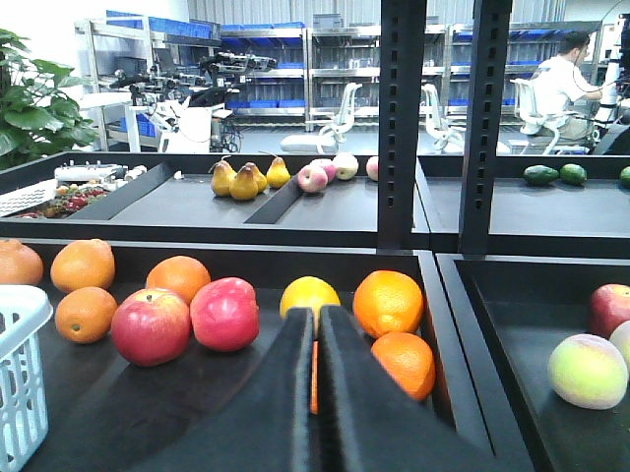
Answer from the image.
### Is pixel (x=138, y=324) at less than 1000 mm from the camera?
yes

### Do you think pixel (x=148, y=437) or pixel (x=280, y=291) is closer to the camera? Reply in plain English.
Pixel (x=148, y=437) is the nearer one.

### Pixel (x=133, y=439) is how far from the camera? Reply in plain English.
It's roughly 490 mm from the lens.

### distance from camera to pixel (x=543, y=342)? Reply in plain English.
647 mm from the camera.

### Please tell me the depth of pixel (x=555, y=179) as seen from the camera. Reply in plain English.
Roughly 1430 mm from the viewpoint.

### How far is pixel (x=369, y=239) from where the picture was taken? Reply in plain English.
Somewhere near 868 mm.

